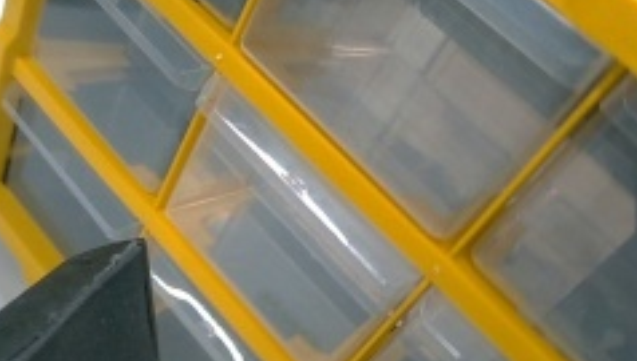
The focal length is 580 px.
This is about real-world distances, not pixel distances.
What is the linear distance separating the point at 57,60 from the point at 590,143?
0.866 ft

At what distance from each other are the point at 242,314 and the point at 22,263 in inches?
6.71

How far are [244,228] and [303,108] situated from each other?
6.6cm

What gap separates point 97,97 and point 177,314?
0.115m

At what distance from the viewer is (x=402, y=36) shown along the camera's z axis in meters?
0.198

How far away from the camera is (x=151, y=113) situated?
0.926 feet

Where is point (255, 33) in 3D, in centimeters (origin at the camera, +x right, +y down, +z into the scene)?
(-2.3, -5.6, 23.1)

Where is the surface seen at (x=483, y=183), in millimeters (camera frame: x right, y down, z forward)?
(55, 1, 190)

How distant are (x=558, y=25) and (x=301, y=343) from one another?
16.4 centimetres

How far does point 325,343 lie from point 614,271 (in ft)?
0.401

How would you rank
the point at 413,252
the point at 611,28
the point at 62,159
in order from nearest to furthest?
the point at 611,28 < the point at 413,252 < the point at 62,159

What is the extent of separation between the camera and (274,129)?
23.5 centimetres

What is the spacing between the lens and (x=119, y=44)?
283 millimetres

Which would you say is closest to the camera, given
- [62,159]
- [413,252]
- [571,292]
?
[571,292]

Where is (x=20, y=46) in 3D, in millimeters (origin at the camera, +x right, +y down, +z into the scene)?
(-155, -69, 322)

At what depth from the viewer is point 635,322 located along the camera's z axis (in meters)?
0.171

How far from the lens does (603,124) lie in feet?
0.539

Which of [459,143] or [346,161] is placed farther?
[346,161]

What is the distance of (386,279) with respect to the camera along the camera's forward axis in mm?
217

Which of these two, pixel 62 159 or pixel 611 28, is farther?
pixel 62 159

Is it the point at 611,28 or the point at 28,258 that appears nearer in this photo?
the point at 611,28

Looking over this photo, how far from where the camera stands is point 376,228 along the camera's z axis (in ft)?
0.700

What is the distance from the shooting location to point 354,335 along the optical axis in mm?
235
